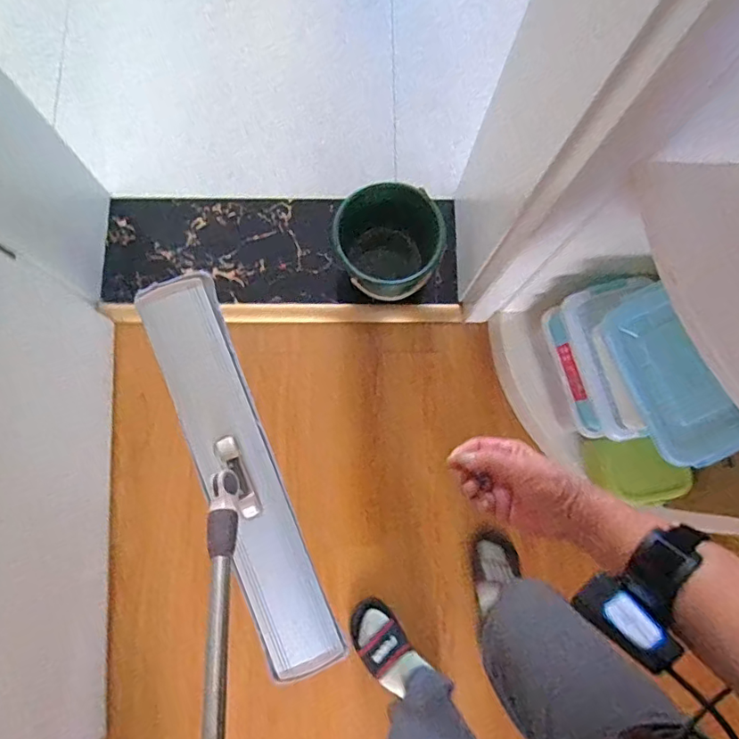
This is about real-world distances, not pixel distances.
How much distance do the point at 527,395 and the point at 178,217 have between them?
86.4cm

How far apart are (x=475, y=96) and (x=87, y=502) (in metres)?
1.206

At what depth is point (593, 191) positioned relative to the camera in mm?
589

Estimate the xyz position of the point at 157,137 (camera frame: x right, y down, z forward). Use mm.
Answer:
(-495, -540, 1193)

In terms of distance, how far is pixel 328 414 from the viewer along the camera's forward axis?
110.0 centimetres

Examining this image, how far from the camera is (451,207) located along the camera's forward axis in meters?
1.188

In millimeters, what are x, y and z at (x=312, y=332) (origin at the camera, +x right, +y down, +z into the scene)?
(-124, -81, 1118)

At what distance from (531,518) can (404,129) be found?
1.032 m

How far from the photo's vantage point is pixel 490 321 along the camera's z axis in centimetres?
113.9

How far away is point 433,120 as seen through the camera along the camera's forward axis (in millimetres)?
1214

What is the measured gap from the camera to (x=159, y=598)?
104.0 cm

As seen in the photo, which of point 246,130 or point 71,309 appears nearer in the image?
point 71,309

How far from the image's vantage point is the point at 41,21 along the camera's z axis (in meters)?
1.188

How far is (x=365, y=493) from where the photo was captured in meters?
1.078

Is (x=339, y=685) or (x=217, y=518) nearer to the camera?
(x=217, y=518)

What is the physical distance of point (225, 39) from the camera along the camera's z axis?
1260mm

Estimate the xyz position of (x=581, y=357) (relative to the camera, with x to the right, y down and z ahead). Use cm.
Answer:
(33.9, -1.9, 83.3)

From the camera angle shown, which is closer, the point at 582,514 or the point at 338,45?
the point at 582,514

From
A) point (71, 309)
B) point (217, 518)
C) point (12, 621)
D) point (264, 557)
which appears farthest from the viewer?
point (71, 309)

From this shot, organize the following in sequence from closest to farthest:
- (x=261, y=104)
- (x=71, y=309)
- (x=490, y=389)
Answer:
(x=71, y=309) < (x=490, y=389) < (x=261, y=104)

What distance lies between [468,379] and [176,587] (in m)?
0.751

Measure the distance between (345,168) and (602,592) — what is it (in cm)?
107.3

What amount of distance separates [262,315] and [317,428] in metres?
0.273
